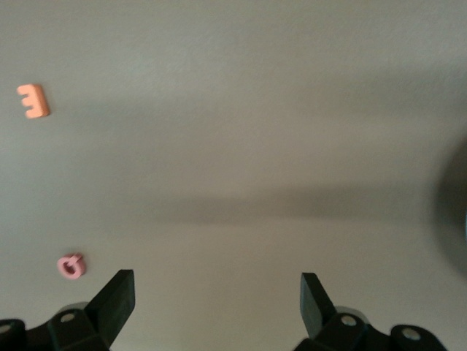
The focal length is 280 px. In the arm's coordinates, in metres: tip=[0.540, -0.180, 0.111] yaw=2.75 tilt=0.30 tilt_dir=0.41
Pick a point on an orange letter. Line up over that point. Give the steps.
Orange letter: pixel (34, 99)
Going straight down, the gripper lands at: (250, 207)
Offset right in the image ≈ -0.217 m
Offset up in the image ≈ 0.104 m
Image right, in the arm's axes = (cos(yaw), sin(yaw)) = (cos(2.75), sin(2.75)) = (-0.924, 0.382)
Image up, in the arm's axes = (-sin(yaw), cos(yaw)) = (-0.382, -0.924)
Move = offset right × image right + offset up × image up = -0.217 × (-0.924, 0.382) + 0.104 × (-0.382, -0.924) = (0.161, -0.179) m
Goal = tip + move = (0.540, -0.180) + (0.161, -0.179) = (0.701, -0.359) m
Distance to move = √(0.161² + (-0.179)²) = 0.241 m
Lined up before the move (within 0.02 m)? 0.241 ≥ 0.02, so no
